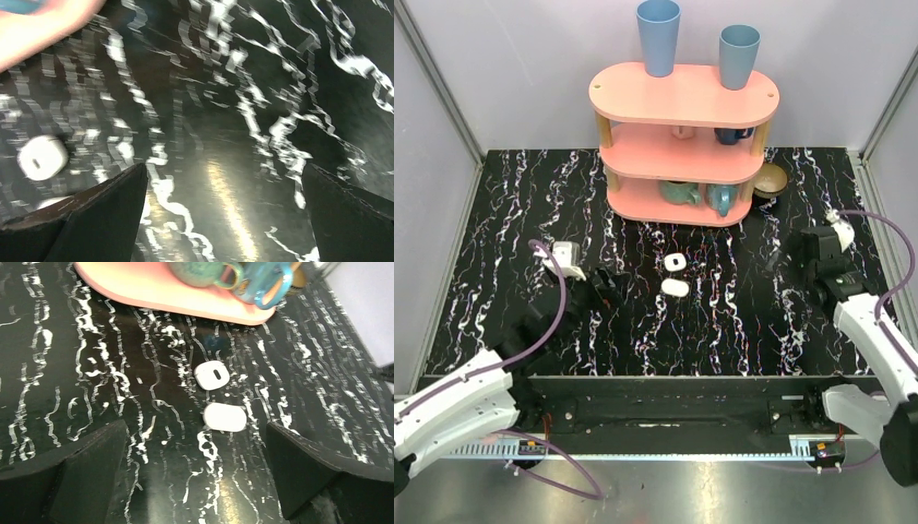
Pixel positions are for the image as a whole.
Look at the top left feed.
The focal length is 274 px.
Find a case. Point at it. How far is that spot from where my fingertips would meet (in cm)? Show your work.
Where the fingertips would meet: at (222, 169), depth: about 14.9 cm
Case: at (42, 156), depth: about 31.1 cm
Forward = object depth - fingertip depth = 31.1 - 14.9 = 16.2 cm
Right of the fingertips: about -20.9 cm
Down from the fingertips: about 0.7 cm
Distance = sqrt(forward^2 + right^2 + down^2) = sqrt(16.2^2 + (-20.9)^2 + 0.7^2) = 26.5 cm
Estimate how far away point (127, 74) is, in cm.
29.4
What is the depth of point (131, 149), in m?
0.301
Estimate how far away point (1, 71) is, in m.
0.338
